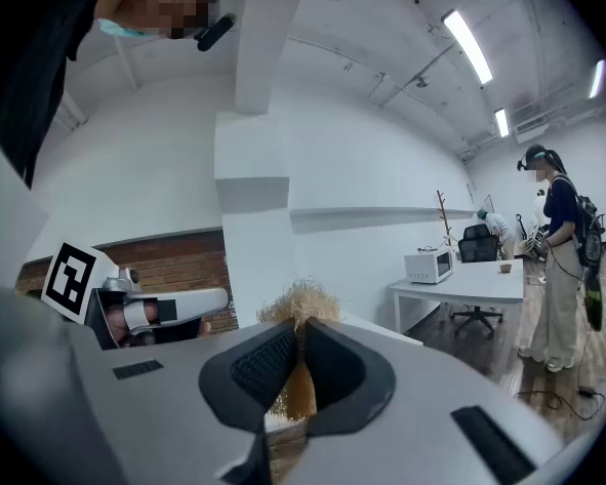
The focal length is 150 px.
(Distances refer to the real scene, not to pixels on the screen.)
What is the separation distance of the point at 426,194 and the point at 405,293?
1.406 metres

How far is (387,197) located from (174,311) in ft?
5.295

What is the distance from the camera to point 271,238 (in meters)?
0.903

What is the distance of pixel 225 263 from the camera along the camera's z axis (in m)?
0.966

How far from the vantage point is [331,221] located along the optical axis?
4.138 feet

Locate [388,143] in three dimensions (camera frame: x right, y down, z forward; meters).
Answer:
(1.020, -1.192, 1.542)

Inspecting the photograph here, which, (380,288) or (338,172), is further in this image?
(380,288)

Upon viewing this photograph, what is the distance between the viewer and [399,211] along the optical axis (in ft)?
5.177

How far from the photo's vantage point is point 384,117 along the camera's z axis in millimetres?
1660

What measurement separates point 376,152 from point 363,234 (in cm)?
91.1

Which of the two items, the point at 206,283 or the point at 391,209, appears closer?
the point at 206,283

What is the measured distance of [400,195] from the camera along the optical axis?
143.0 centimetres

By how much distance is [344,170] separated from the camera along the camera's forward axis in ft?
3.958

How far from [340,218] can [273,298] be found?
2.782 ft

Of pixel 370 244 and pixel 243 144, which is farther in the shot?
pixel 370 244

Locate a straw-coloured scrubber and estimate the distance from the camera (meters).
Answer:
(299,306), 0.106 meters

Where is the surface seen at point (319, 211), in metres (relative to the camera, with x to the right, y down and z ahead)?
(0.125, -0.234, 1.164)

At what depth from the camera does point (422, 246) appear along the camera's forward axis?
1.702 meters
